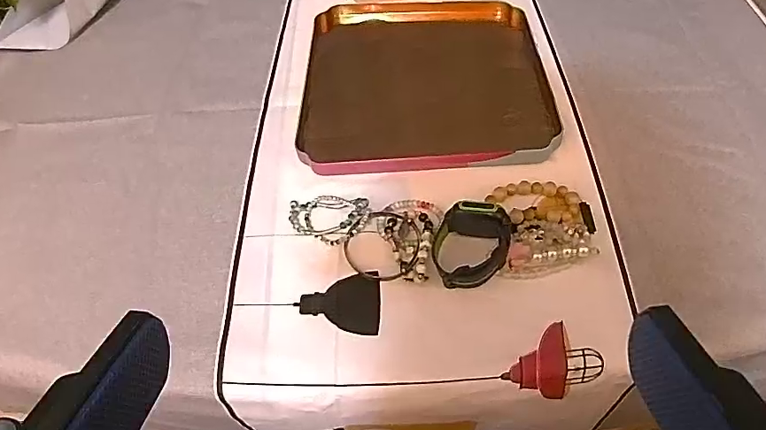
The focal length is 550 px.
Q: depth of the tray
A: 27.6 cm B: 58.2 cm
A: B
Q: Edge to edge, how wide is the watch?
A: 1.4 cm B: 3.0 cm C: 0.7 cm D: 6.3 cm
A: D
Q: What is the distance between the camera and the watch?
A: 12.7 cm B: 44.1 cm C: 23.7 cm
A: B
